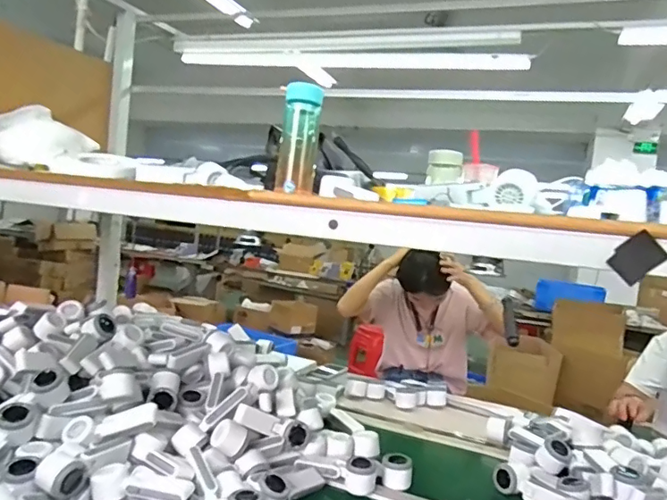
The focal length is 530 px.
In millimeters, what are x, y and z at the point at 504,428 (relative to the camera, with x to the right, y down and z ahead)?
(431, 449, 1330)

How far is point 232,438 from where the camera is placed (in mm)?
992

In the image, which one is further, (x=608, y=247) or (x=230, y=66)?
(x=230, y=66)

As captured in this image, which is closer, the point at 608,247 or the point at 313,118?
the point at 608,247

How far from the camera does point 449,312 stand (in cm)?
194.3

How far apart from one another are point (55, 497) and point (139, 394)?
0.949ft

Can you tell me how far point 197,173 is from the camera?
1019 mm

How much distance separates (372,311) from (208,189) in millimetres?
1295

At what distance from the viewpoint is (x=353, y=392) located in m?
1.612

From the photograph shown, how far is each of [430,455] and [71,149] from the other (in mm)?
1577

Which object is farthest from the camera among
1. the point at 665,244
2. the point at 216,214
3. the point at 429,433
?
the point at 429,433

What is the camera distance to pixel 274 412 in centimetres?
111.1

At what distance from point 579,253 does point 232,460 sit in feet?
2.411

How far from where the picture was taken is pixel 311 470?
104.6 cm

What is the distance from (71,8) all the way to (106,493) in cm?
175.2

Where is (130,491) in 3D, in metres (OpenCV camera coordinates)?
(-0.323, 0.386, 0.843)

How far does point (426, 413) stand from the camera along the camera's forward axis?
1.590 metres

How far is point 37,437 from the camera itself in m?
0.918

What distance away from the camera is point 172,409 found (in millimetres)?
1087

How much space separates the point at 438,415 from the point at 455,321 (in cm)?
43.2

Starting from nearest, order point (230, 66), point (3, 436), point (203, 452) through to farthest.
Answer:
point (3, 436)
point (203, 452)
point (230, 66)

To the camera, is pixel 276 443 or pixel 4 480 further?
pixel 276 443

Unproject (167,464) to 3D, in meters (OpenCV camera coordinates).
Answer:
(-0.287, 0.373, 0.916)
